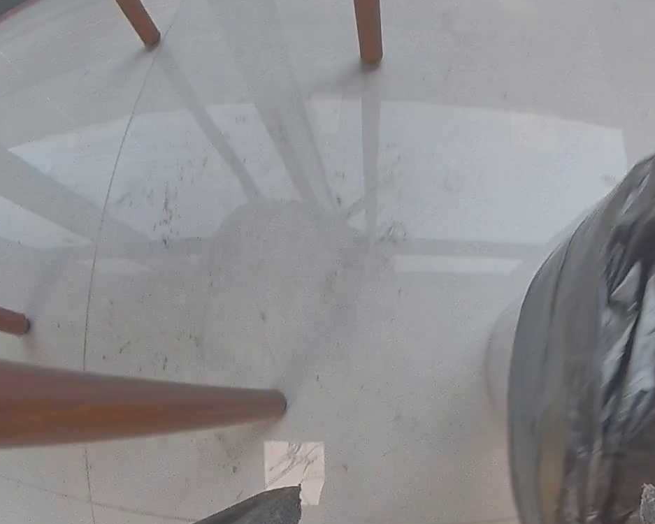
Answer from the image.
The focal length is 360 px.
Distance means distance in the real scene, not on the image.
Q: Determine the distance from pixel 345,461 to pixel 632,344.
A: 304 millimetres
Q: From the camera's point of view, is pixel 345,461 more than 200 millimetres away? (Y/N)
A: Y
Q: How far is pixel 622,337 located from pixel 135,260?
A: 464 millimetres
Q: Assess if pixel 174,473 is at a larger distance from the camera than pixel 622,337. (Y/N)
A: Y
